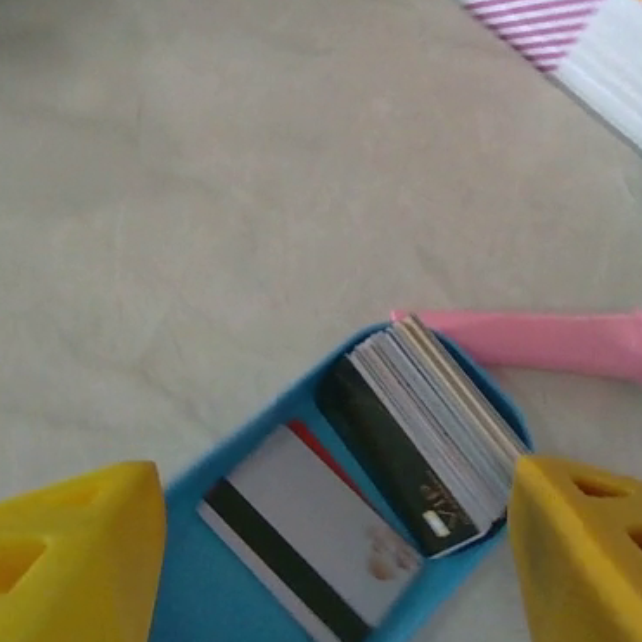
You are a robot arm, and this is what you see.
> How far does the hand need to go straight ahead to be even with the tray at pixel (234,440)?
Ignoring sideways offset, the tray at pixel (234,440) is ahead of the fingertips along the gripper's pointing direction by 15.1 cm.
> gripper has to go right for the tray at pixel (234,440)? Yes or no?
No.
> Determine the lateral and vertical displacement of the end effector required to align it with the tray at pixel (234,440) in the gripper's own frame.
In the tool frame, pointing the fingers straight at the tray at pixel (234,440) calls for a shift of 4.1 cm to the left and 12.7 cm down.
